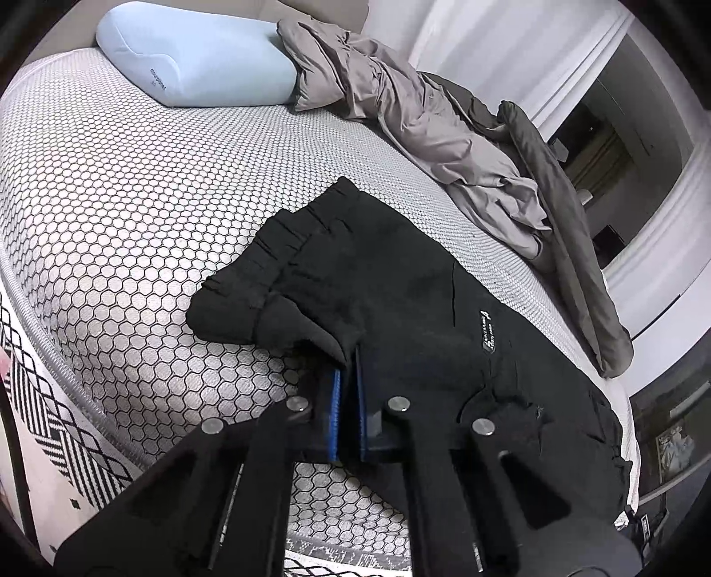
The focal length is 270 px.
Q1. camera to the spot at pixel (417, 163) distance pls
I need it in inches.
A1. 26.5

Q2. What is the direct line distance between the spot at pixel (391, 85) and the spot at pixel (326, 97)? I need it in inches.
A2. 8.5

Q3. is the spot at pixel (502, 217) closer than 50 inches to the camera
(Y/N)
A3. Y

Q4. When you look at this picture and think about how far things are from the camera, which would you say is nearer, the spot at pixel (517, 212) or the spot at pixel (326, 97)?
A4. spot at pixel (326, 97)

Q5. How far off is the spot at pixel (391, 85) from whoever took this picture? I need it in inches.
A5. 23.4

